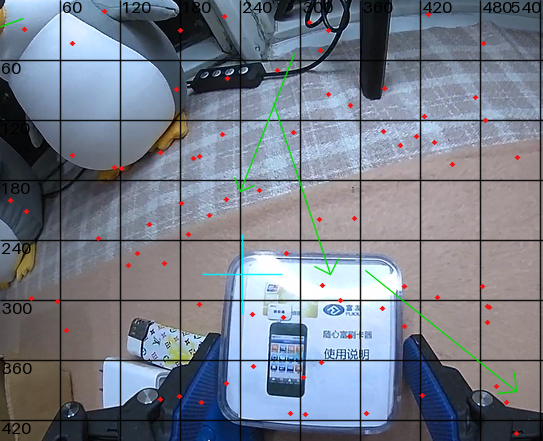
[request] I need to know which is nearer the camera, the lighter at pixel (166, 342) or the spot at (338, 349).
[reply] the spot at (338, 349)
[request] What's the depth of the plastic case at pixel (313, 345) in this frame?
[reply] approximately 3.9 inches
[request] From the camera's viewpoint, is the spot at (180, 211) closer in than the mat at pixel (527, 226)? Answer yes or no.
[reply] no
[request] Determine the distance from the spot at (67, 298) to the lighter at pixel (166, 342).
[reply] approximately 5.8 inches
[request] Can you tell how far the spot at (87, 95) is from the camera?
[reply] approximately 6.3 inches
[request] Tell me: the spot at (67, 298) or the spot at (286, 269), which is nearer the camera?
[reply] the spot at (286, 269)
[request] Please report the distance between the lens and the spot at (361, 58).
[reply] approximately 6.4 inches
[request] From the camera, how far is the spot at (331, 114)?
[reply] approximately 7.1 inches
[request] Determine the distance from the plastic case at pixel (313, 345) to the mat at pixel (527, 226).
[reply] approximately 4.8 inches
